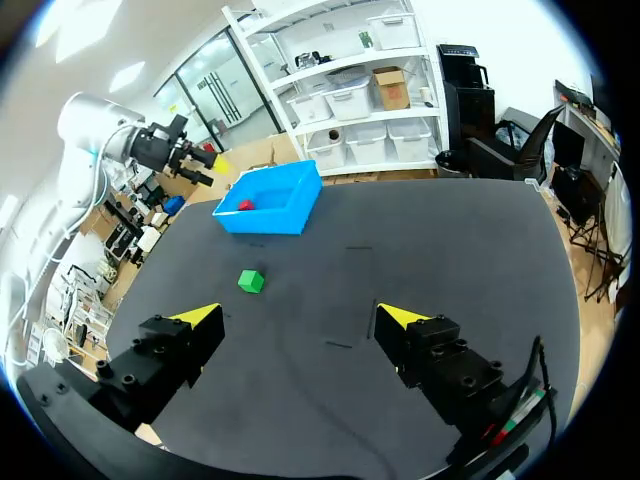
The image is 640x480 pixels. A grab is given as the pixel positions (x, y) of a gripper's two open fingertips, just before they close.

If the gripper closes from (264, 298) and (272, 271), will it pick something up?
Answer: No

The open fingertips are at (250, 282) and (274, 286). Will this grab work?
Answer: No

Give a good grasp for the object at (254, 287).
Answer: [[246, 303], [261, 266]]

